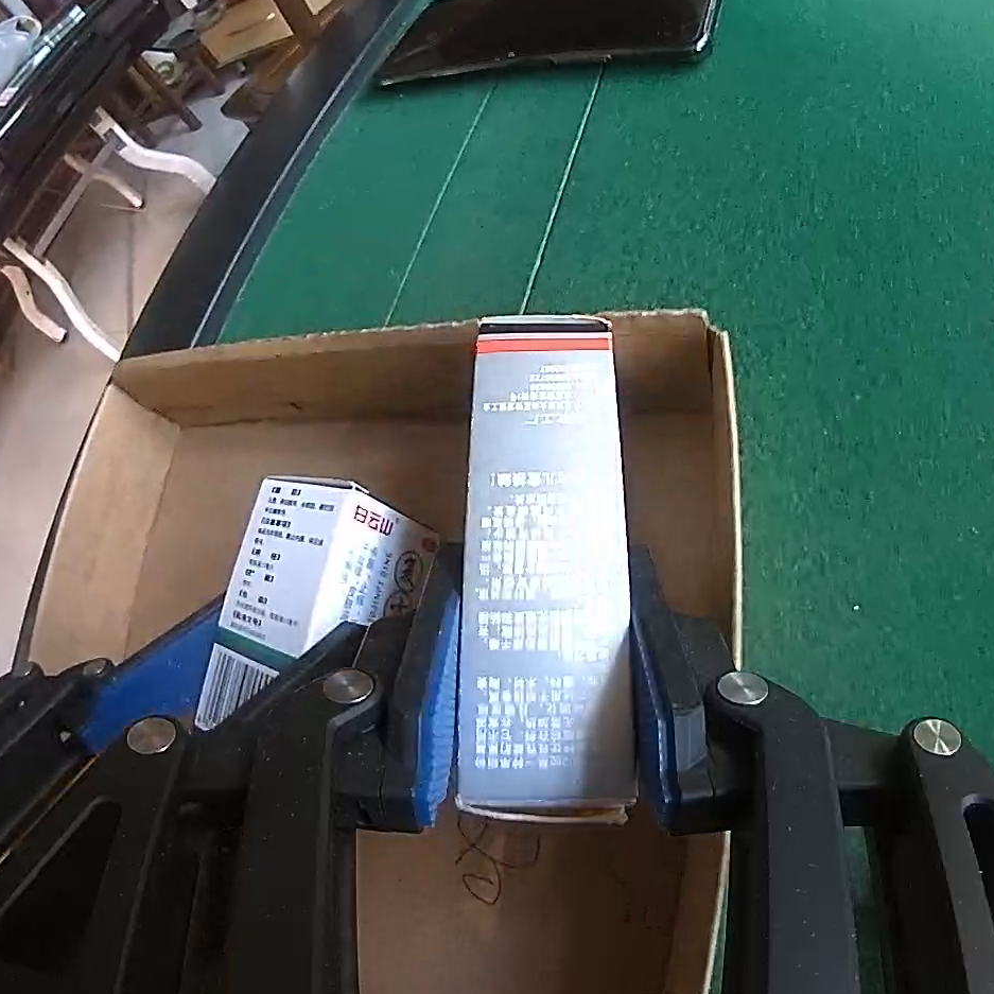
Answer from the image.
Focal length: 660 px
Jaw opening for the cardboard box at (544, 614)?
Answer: I'd put it at 26 millimeters.
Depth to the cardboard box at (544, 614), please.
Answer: Roughly 97 millimeters from the viewpoint.
